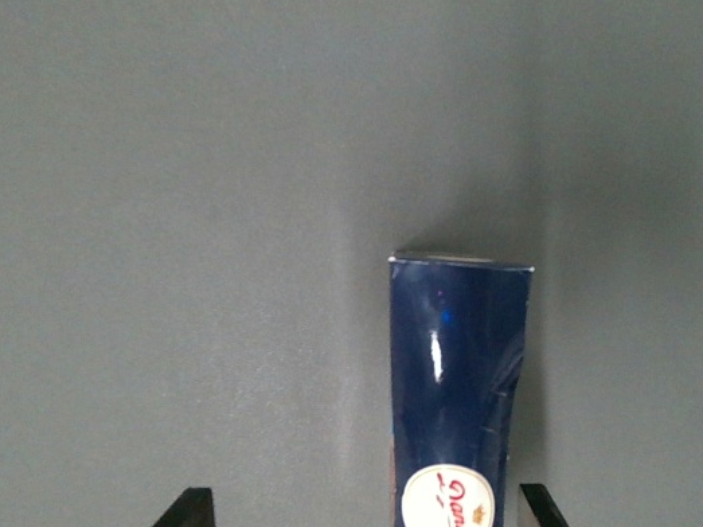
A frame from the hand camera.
Operator: How far are the gripper fingertips from the cookie box located at [457, 460]? (in mm) A rough figure will do. Reply in plain English.
Robot: Roughly 32 mm.
